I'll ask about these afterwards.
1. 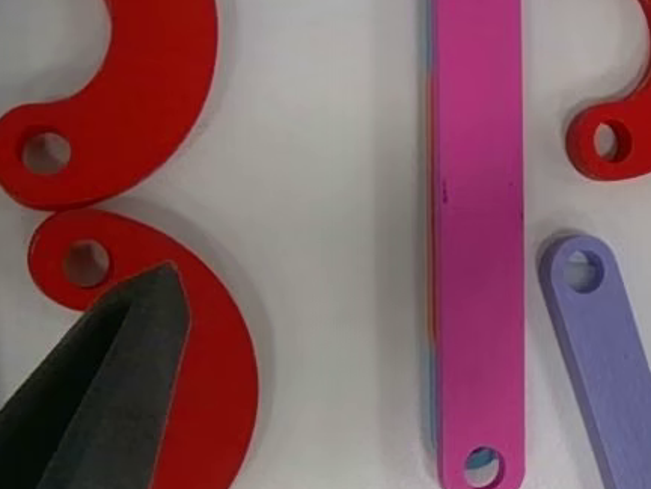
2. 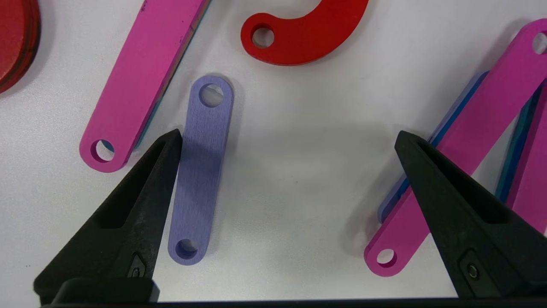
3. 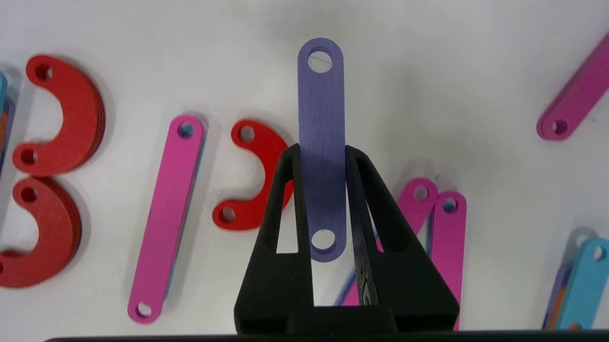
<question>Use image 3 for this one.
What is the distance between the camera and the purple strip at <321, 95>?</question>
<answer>about 118 millimeters</answer>
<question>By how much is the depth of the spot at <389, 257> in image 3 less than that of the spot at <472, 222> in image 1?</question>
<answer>133 millimeters</answer>
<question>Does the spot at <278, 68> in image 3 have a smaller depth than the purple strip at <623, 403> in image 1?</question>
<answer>yes</answer>
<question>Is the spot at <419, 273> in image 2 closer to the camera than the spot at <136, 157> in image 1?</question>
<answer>yes</answer>
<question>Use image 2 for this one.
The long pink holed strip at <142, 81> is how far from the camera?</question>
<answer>about 111 millimeters</answer>
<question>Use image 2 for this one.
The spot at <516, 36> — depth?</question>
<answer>about 120 millimeters</answer>
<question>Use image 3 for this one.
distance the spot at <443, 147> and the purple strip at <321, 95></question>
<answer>about 114 millimeters</answer>
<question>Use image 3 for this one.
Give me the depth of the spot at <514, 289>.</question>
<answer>about 203 millimeters</answer>
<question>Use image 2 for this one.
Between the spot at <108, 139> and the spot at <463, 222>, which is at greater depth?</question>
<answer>the spot at <108, 139></answer>
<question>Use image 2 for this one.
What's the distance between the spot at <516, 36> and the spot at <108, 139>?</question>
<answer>about 181 millimeters</answer>
